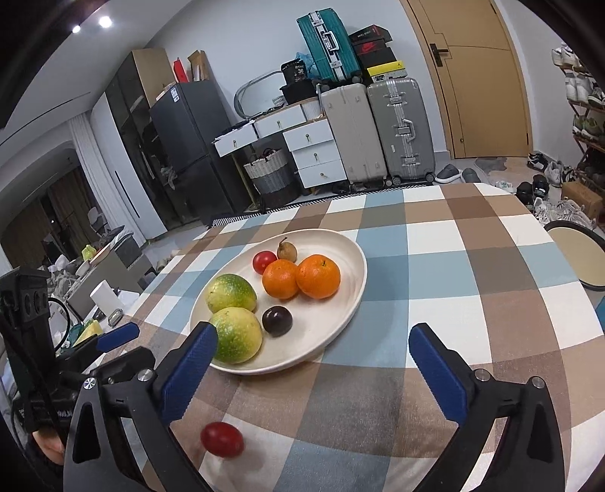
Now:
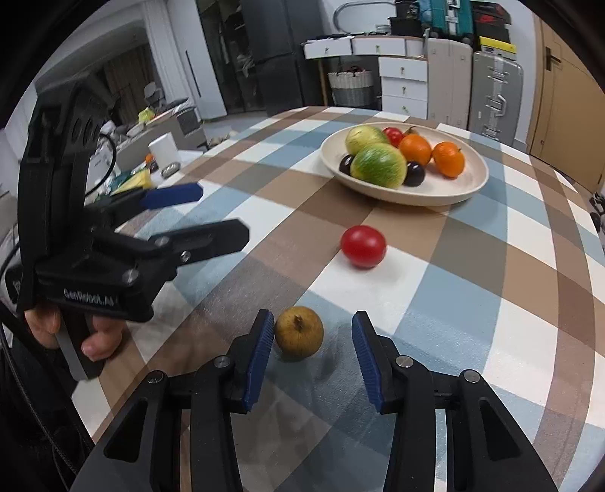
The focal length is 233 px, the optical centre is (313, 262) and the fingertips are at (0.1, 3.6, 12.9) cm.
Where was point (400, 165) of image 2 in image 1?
[245, 332]
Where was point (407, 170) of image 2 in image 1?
[263, 326]
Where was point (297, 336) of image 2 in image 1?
out of view
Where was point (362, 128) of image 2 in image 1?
[215, 284]
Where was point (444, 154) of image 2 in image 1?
[306, 278]
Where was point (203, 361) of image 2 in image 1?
out of view
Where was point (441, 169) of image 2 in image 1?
[311, 295]
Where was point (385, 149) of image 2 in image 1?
[227, 317]
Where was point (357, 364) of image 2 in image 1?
out of view
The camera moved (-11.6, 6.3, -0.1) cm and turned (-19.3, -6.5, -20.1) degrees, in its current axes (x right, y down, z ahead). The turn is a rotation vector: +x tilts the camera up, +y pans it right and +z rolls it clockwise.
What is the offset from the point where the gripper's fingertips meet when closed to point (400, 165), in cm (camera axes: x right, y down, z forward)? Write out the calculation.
Same point in image 1: (245, 332)
Lens distortion: too large to triangulate
Estimated depth ≈ 18.2 cm
Right of the camera ≈ 7.6 cm
Down from the camera ≈ -8.5 cm
Offset = (right, down, depth) - fingertips = (7.6, -8.5, 18.2) - (0.1, 3.6, 12.9) = (7.5, -12.1, 5.3) cm
Between the fingers? no
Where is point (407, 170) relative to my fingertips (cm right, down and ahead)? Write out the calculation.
Same point in image 1: (263, 326)
Lens distortion: too large to triangulate
Estimated depth ≈ 20.6 cm
Right of the camera ≈ 9.3 cm
Down from the camera ≈ -9.1 cm
Offset = (right, down, depth) - fingertips = (9.3, -9.1, 20.6) - (0.1, 3.6, 12.9) = (9.2, -12.7, 7.7) cm
Between the fingers? no
